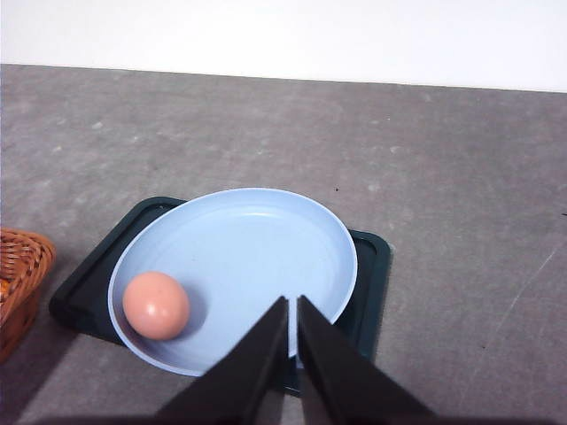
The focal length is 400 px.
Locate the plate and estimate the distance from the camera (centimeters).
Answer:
(265,230), 38.4 centimeters

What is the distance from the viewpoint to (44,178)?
49.0 centimetres

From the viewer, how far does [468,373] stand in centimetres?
28.2

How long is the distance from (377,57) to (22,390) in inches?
23.86

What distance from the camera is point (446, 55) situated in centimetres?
60.8

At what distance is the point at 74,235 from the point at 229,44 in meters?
0.423

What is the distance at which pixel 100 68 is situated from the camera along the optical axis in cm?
76.7

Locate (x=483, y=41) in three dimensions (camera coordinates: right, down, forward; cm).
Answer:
(27.9, -24.8, 58.5)

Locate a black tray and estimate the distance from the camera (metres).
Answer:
(372, 266), 0.353 metres

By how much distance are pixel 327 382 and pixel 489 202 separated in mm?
399

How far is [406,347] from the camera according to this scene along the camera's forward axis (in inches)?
11.77

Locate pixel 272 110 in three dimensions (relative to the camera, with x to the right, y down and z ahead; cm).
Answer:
(-2.8, -15.2, 60.2)

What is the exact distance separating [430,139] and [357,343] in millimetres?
320

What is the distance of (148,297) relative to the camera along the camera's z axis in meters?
0.291

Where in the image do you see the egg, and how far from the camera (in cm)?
(156, 305), 28.9 cm

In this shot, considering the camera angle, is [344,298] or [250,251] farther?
[250,251]

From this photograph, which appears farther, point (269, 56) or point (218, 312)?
point (269, 56)

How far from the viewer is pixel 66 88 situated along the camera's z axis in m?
0.698

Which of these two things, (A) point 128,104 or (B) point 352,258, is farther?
(A) point 128,104

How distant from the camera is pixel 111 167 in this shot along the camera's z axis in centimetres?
50.3
